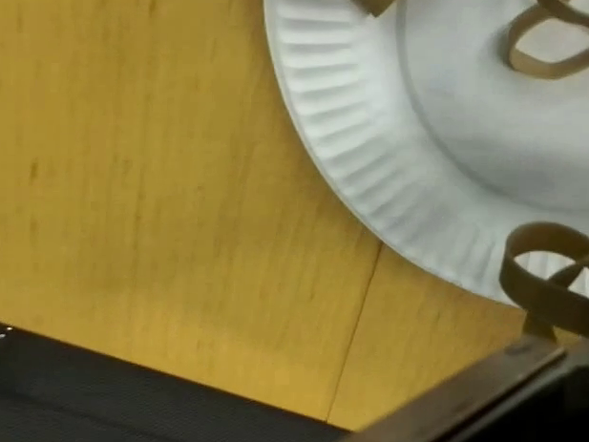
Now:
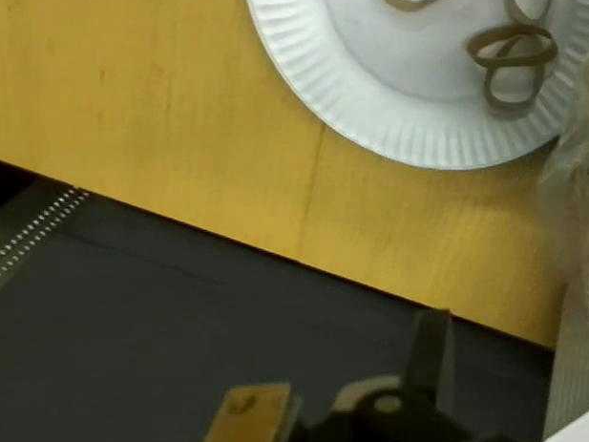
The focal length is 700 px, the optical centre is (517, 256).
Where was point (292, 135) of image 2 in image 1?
[331, 257]
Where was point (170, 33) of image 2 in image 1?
[142, 109]
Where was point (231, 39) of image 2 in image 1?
[241, 119]
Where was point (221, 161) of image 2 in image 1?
[219, 292]
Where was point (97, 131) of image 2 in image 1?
[29, 249]
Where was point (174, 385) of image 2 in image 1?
out of view
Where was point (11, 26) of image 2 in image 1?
out of view
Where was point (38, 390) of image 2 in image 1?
out of view
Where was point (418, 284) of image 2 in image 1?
out of view
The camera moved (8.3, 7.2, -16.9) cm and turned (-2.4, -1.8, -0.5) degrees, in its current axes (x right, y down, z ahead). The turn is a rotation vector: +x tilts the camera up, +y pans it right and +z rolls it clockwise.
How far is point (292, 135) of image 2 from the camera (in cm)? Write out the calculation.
Same point in image 1: (331, 257)
Lens distortion: small
With the camera's turn undone = (331, 257) rotated by (2.4, 1.8, 0.5) degrees = (354, 226)
Disparity in y = 226 - 135 = 91 px
Pixels from centre = 226 - 256 = -30 px
Depth = (focal length * move down - pixels from centre * move ahead) / disparity = (700 * 7.2 - (-30) * (-16.9)) / 91 = (5040 - 507) / 91 = 4533 / 91 = 49.8 cm
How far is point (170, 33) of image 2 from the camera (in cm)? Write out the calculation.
Same point in image 1: (142, 109)
Lens distortion: small
With the camera's turn undone = (142, 109) rotated by (2.4, 1.8, 0.5) degrees = (168, 78)
Disparity in y = 78 - 33 = 45 px
Pixels from centre = 78 - 256 = -178 px
Depth = (focal length * move down - pixels from centre * move ahead) / disparity = (700 * 7.2 - (-178) * (-16.9)) / 45 = (5040 - 3008.2) / 45 = 2031.8 / 45 = 45.2 cm
